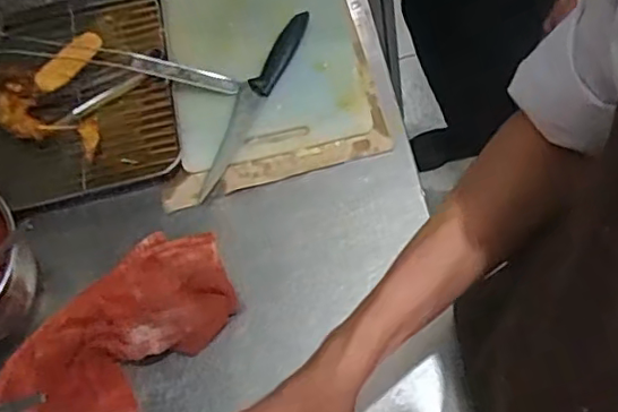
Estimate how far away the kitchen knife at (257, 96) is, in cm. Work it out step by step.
Opposite edges: (308, 11), (198, 198)
Real size across the view ≈ 26.2 cm
Apparent size = sqrt((308 - 198)^2 + (198 - 11)^2) = 217 px
Focal length ≈ 640 px
Depth = focal length * real size / apparent size = 640 * 26.2 / 217 = 77.3 cm
